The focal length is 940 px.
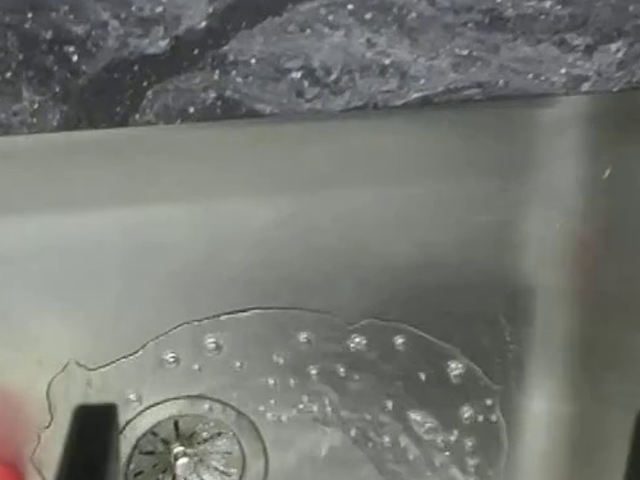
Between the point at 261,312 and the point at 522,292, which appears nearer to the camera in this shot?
the point at 261,312

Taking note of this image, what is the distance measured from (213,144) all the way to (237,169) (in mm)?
22

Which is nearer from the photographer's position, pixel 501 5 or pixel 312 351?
pixel 501 5

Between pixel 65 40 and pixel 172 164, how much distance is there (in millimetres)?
181

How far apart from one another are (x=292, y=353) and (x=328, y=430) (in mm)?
67

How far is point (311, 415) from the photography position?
0.64 m

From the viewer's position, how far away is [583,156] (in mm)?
611

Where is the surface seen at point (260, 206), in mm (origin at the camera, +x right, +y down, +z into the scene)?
(-37, -20, 582)

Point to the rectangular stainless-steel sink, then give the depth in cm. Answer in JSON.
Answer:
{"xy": [181, 208], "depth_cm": 56.7}

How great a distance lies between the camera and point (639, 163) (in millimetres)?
570

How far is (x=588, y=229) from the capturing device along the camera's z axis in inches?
24.52

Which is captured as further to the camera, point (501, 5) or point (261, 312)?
point (261, 312)

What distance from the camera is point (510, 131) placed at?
0.61 metres

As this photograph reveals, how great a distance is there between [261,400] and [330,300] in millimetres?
83

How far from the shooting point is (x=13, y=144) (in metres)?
0.53

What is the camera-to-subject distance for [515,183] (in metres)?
0.62

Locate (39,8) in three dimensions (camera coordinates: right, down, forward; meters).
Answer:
(-0.113, -0.093, 0.375)

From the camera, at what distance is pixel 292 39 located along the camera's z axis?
1.341 feet
